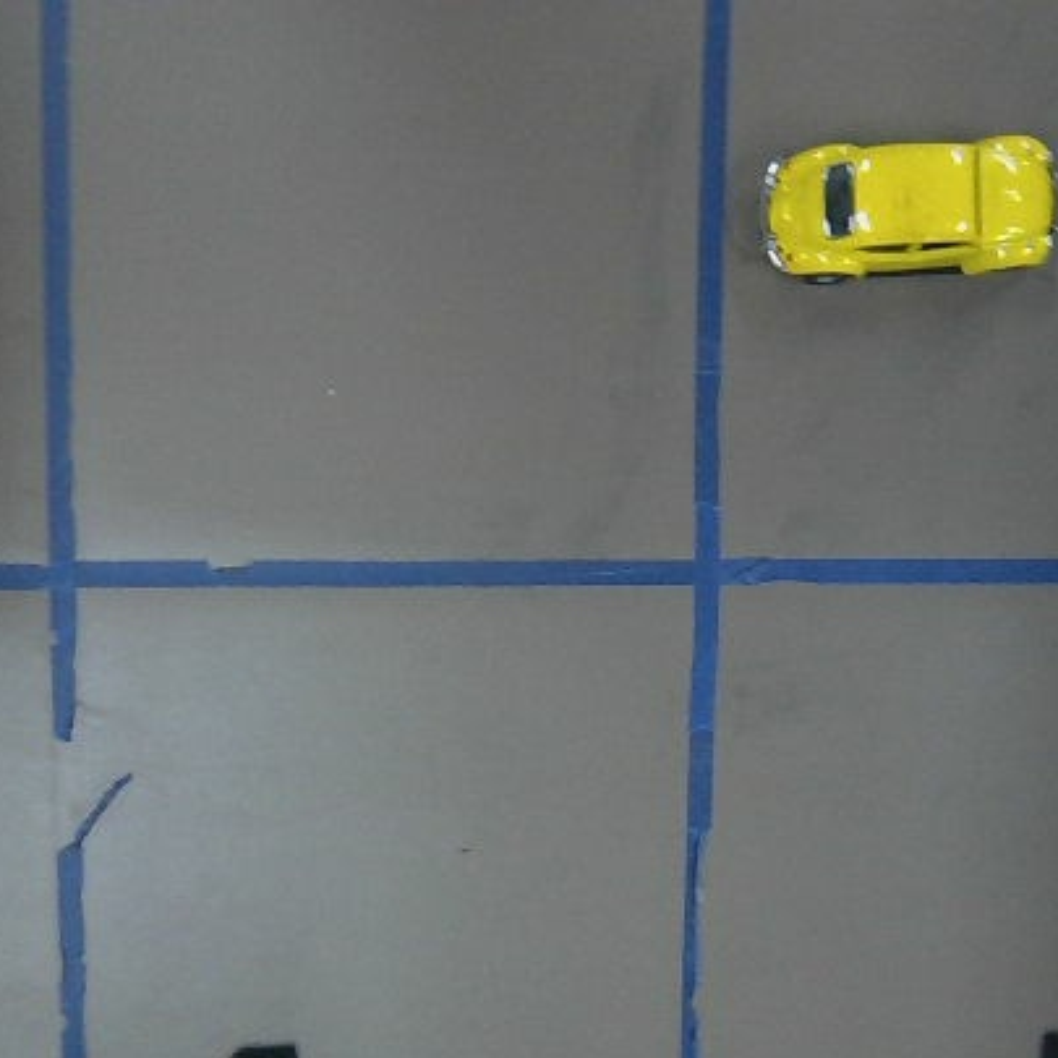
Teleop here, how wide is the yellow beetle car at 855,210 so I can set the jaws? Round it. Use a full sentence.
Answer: The breadth of the yellow beetle car at 855,210 is about 4 centimeters.
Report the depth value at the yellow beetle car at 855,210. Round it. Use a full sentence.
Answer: From the viewpoint of this photo, the yellow beetle car at 855,210 is 44 centimeters away.
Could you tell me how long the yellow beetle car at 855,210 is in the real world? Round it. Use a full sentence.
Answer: The longest side of the yellow beetle car at 855,210 is approximately 11 centimeters.
